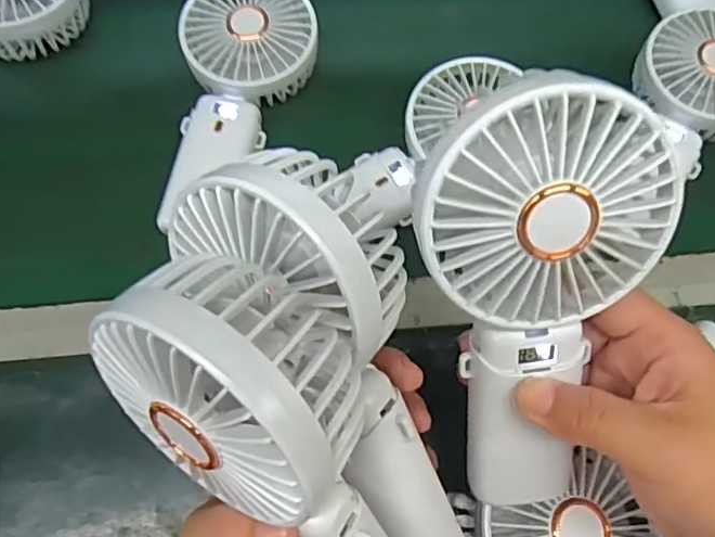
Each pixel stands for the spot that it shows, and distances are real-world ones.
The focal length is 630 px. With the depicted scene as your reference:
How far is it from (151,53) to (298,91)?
14.6 centimetres

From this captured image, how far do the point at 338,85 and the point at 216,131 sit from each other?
0.100m

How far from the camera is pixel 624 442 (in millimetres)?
226

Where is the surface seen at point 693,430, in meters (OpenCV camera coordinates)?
(0.116, 0.055, 0.222)

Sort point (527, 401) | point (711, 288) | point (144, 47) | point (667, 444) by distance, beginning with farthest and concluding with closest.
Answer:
point (144, 47) > point (711, 288) > point (527, 401) > point (667, 444)

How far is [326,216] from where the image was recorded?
0.652ft

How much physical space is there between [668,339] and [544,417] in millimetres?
55

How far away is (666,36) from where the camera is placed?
1.359 ft

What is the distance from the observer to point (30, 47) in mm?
418

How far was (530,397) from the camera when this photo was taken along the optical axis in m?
0.245

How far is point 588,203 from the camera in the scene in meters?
0.208

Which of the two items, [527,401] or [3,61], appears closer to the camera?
[527,401]

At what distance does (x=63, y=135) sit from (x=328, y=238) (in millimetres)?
354

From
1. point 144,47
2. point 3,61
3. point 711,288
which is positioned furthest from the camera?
point 144,47

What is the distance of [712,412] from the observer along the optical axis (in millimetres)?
230

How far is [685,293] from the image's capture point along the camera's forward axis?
39.1 centimetres

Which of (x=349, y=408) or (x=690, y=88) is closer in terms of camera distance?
(x=349, y=408)

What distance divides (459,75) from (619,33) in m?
0.151

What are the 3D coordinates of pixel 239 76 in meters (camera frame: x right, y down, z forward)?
(-0.074, -0.121, 0.394)

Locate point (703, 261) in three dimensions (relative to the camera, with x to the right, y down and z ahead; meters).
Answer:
(0.214, -0.004, 0.393)

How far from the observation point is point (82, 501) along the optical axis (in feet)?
1.095

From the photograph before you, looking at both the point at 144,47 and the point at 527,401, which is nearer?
the point at 527,401

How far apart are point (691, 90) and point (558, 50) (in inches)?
3.87
